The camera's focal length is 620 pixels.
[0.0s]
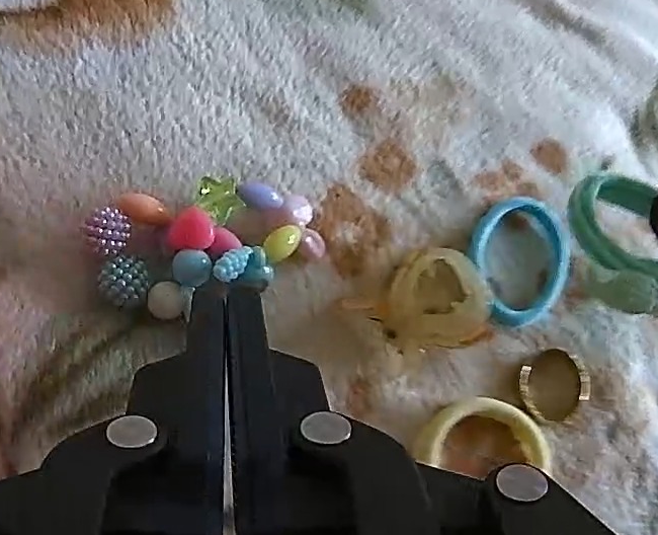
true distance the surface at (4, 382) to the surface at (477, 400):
12.3 cm.
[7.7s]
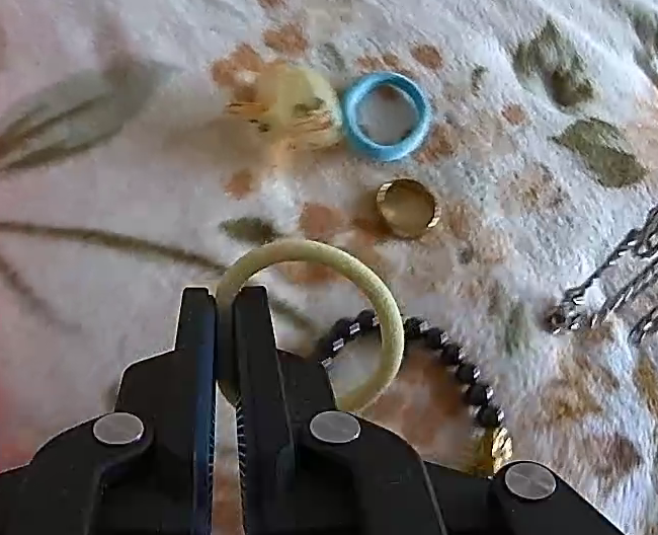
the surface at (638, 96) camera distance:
31.2 cm.
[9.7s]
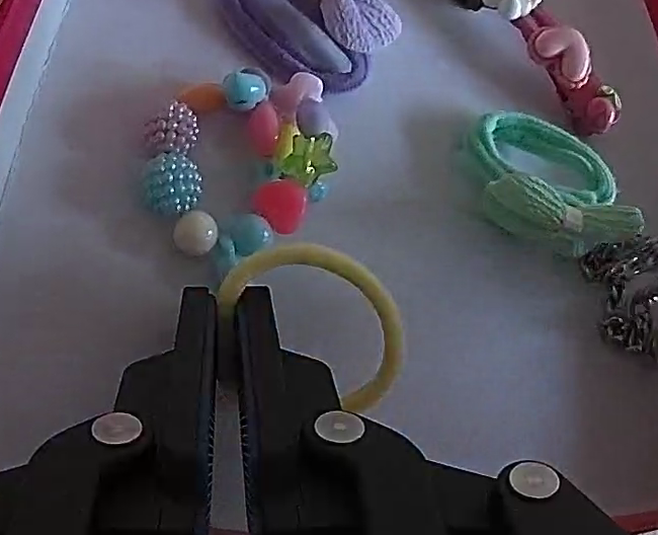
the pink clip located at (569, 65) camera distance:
17.7 cm.
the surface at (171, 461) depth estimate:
8.0 cm.
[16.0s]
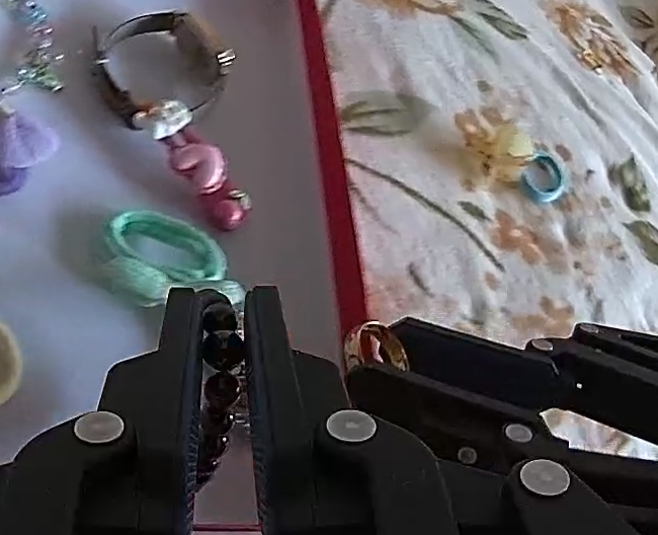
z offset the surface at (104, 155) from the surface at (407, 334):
4.3 cm.
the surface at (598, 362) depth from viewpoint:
18.1 cm.
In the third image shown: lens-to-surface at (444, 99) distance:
17.5 cm.
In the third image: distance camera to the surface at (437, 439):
14.2 cm.
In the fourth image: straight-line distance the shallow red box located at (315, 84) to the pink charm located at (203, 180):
9.4 cm.
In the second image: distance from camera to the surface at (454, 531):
7.6 cm.
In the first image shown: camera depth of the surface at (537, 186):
20.5 cm.
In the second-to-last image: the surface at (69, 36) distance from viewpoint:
14.1 cm.
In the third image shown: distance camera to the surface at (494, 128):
16.9 cm.
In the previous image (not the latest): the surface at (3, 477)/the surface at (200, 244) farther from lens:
The surface at (200, 244).
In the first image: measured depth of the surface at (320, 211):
17.8 cm.
